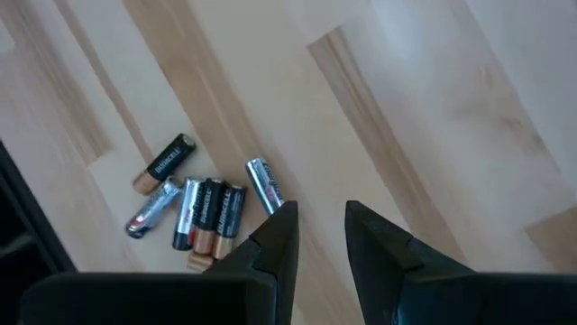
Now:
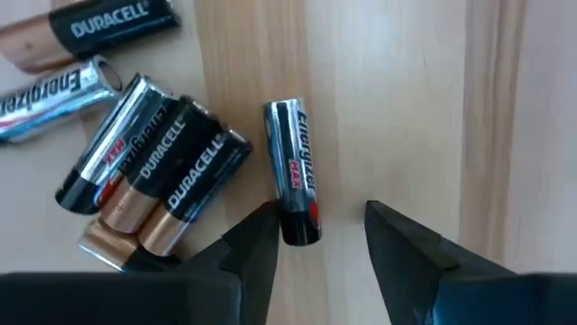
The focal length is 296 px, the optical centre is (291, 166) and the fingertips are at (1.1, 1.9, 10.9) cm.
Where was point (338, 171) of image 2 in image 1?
[299, 184]
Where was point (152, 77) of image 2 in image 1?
[192, 175]
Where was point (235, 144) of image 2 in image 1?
[236, 191]
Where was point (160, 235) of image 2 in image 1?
[220, 248]
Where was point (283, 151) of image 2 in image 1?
[261, 185]
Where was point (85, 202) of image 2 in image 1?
[184, 244]
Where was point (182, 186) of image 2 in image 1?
[220, 220]
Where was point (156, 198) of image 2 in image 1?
[212, 230]
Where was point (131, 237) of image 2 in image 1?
[209, 255]
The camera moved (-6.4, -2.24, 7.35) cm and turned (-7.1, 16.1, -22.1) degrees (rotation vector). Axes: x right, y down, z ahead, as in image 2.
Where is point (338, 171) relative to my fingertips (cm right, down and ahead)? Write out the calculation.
In image 1: (299, 184)
Lens distortion: small
Corrected for the turn = (299, 184) rotated by (7.1, -16.1, 22.1) degrees = (216, 133)
Parallax in x = 216 − 338 = -122 px
Pixels from centre = 216 − 291 = -75 px
Depth = (focal length × move right − pixels from centre × move ahead) / parallax = (296 × (-6.4) − (-75) × 7.35) / (-122) = (-1894.4 − (-551.25)) / (-122) = -1343.15 / (-122) = 11.0 cm
Right of the camera = (x − centre x) × depth / focal length = (338 − 291) × 11.0 / 296 = 1.7 cm
Down from the camera = (y − centre y) × depth / focal length = (171 − 166) × 11.0 / 296 = 0.2 cm
Offset = (right, down, depth) − fingertips = (1.7, 0.2, 11.0) − (1.1, 1.9, 10.9) = (0.6, -1.7, 0.1) cm
Between the fingers? maybe
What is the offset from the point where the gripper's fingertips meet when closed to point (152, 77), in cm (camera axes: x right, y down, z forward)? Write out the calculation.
In image 1: (192, 175)
Lens distortion: small
Corrected for the turn = (192, 175) rotated by (7.1, -16.1, 22.1) degrees = (99, 76)
Parallax in x = 99 − 152 = -53 px
Pixels from centre = 99 − 291 = -192 px
Depth = (focal length × move right − pixels from centre × move ahead) / parallax = (296 × (-6.4) − (-192) × 7.35) / (-53) = (-1894.4 − (-1411.2)) / (-53) = -483.2 / (-53) = 9.1 cm
Right of the camera = (x − centre x) × depth / focal length = (152 − 291) × 9.1 / 296 = -4.3 cm
Down from the camera = (y − centre y) × depth / focal length = (77 − 166) × 9.1 / 296 = -2.7 cm
Offset = (right, down, depth) − fingertips = (-4.3, -2.7, 9.1) − (1.1, 1.9, 10.9) = (-5.4, -4.6, -1.8) cm
Between the fingers? no
